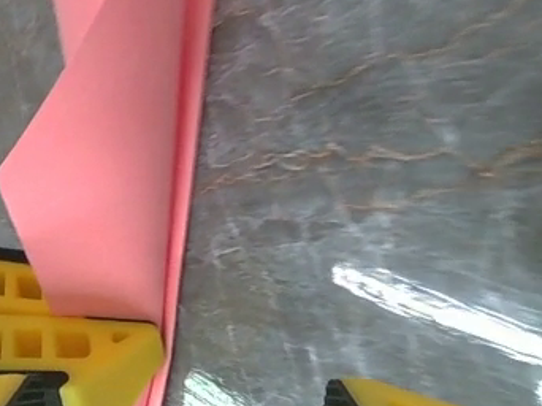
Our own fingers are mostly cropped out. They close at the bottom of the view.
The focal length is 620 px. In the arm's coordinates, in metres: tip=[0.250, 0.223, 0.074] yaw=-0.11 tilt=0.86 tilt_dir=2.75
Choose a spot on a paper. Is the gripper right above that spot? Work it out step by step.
Paper: pixel (97, 176)
Where the gripper would land: (391, 292)
Error right in the image ~ -0.062 m
Error up in the image ~ 0.019 m
Image right, in the arm's axes = (cos(yaw), sin(yaw)) = (cos(-0.11), sin(-0.11)) = (0.994, -0.110)
Image up, in the arm's axes = (-sin(yaw), cos(yaw)) = (0.110, 0.994)
Move = error right * image right + error up * image up = -0.062 * (0.994, -0.110) + 0.019 * (0.110, 0.994) = (-0.060, 0.026) m
Goal = tip + move = (0.250, 0.223) + (-0.060, 0.026) = (0.190, 0.249) m
Distance to move = sqrt((-0.060)**2 + 0.026**2) = 0.065 m
Lined up (within 0.02 m)? 0.065 >= 0.02, so no
